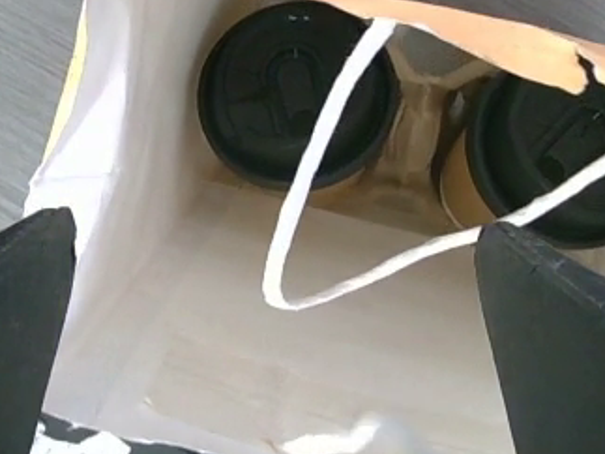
[request] Compare the depth of the spot at (145,436) and the spot at (345,220). Which is farther?
a. the spot at (145,436) b. the spot at (345,220)
[reply] b
[request] Estimate the camera's range to the spot at (8,381).
a. 20.3 cm b. 11.8 cm c. 6.8 cm
[reply] b
[request] Going by depth from the camera, is the spot at (221,113) the nearer one relative to the spot at (0,272)?
a. No b. Yes
[reply] a
